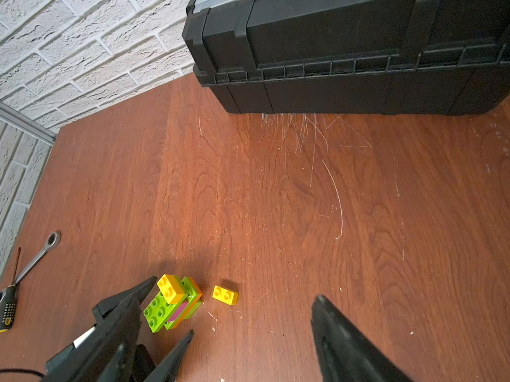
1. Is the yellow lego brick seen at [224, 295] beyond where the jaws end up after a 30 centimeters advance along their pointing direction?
no
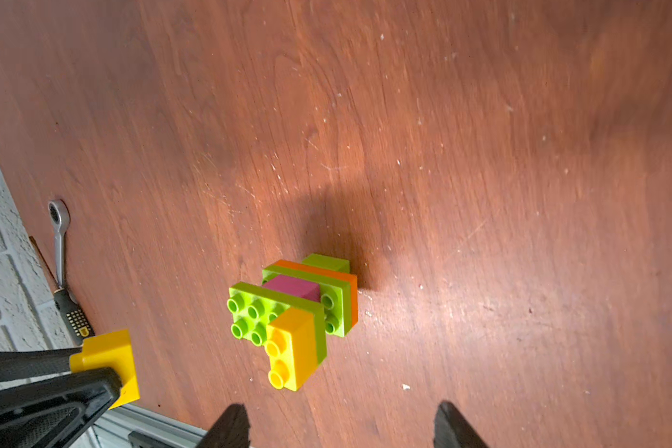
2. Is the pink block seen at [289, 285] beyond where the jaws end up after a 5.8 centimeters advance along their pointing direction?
yes
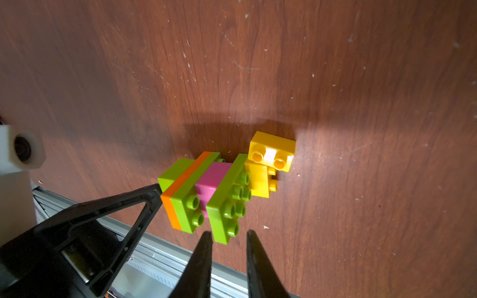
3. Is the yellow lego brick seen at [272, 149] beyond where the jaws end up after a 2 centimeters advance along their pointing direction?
yes
